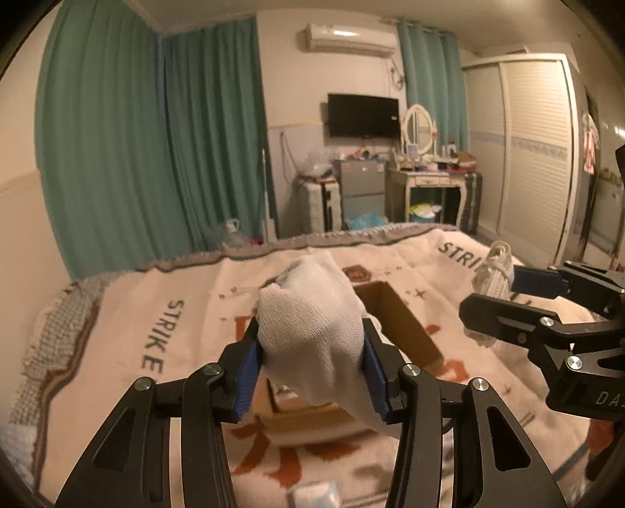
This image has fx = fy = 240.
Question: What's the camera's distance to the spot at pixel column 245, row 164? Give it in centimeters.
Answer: That's 203.7 centimeters.

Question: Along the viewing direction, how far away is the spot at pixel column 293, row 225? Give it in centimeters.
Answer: Roughly 229.5 centimeters.

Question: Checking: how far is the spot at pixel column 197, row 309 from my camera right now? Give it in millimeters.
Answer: Close to 488 millimeters.

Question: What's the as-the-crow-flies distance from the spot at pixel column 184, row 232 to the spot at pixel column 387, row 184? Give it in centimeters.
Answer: The distance is about 197.1 centimeters.

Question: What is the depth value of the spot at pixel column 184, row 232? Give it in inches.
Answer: The depth is 79.9 inches.

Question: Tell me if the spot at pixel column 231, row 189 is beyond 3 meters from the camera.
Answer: no

